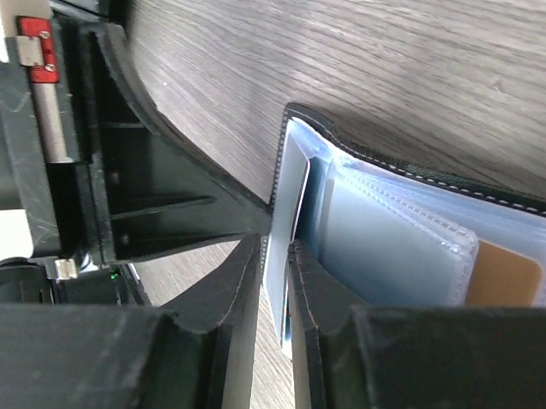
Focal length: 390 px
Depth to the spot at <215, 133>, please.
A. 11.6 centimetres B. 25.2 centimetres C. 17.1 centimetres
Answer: B. 25.2 centimetres
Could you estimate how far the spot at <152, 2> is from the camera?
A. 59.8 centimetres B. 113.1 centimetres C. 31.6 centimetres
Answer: C. 31.6 centimetres
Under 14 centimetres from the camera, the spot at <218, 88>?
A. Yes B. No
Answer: B. No
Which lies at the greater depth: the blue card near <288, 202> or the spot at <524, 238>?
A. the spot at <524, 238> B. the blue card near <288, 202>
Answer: B. the blue card near <288, 202>
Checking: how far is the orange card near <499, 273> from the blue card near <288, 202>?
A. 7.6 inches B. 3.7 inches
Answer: B. 3.7 inches
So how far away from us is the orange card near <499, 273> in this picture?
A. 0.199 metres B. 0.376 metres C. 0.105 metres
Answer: C. 0.105 metres
